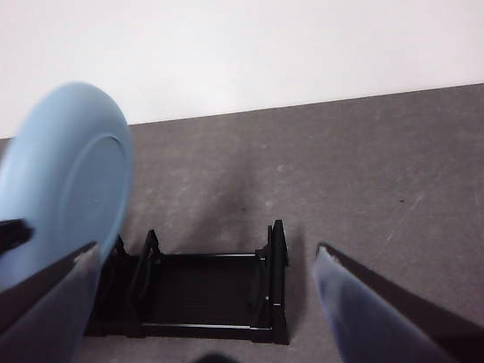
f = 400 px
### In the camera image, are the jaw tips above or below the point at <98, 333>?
above

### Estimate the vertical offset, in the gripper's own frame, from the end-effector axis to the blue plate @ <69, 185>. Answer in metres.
0.047 metres down

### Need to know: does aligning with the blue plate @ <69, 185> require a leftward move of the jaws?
yes

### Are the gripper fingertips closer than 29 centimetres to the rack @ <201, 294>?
no

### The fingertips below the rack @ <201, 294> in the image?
no

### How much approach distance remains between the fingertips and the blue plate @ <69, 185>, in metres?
0.171 metres

